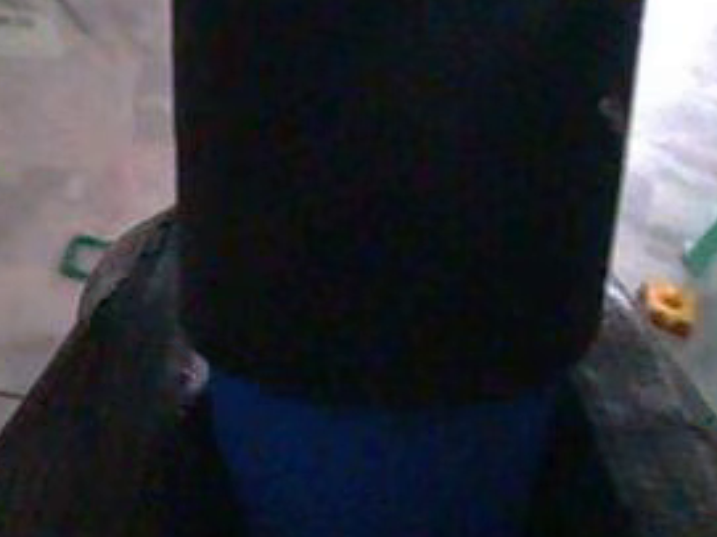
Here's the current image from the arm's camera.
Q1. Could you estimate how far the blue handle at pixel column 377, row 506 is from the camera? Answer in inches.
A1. Roughly 2.5 inches

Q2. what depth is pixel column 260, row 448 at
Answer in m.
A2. Roughly 0.062 meters

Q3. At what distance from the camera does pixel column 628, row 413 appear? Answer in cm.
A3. Roughly 6.8 centimeters

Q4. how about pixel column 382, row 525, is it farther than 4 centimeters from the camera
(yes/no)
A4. Yes

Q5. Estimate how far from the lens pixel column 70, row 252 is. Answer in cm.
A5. Roughly 122.9 centimeters

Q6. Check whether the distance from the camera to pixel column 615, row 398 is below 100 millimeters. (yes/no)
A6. Yes

